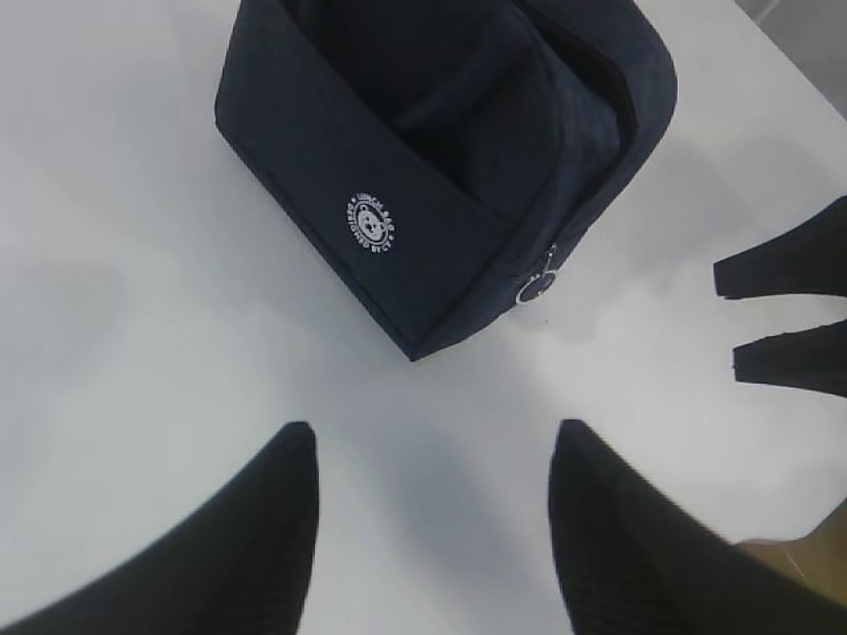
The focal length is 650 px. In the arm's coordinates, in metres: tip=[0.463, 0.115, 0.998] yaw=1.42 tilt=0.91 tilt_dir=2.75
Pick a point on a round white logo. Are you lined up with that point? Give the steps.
Round white logo: at (373, 225)
Where the gripper would land if lowered straight down: (287, 585)
Gap right in the picture ≈ 0.018 m
Gap up in the picture ≈ 0.168 m
Picture right, in the arm's axes = (cos(yaw), sin(yaw)) = (cos(1.42), sin(1.42)) = (0.150, 0.989)
Picture up, in the arm's axes = (-sin(yaw), cos(yaw)) = (-0.989, 0.150)
Move = gap right × picture right + gap up × picture up = 0.018 × (0.150, 0.989) + 0.168 × (-0.989, 0.150) = (-0.163, 0.043) m
New position = tip + move = (0.463, 0.115) + (-0.163, 0.043) = (0.300, 0.158) m
Distance to move = √((-0.163)² + 0.043²) = 0.169 m
Lined up (within 0.02 m)? 0.169 ≥ 0.02, so no
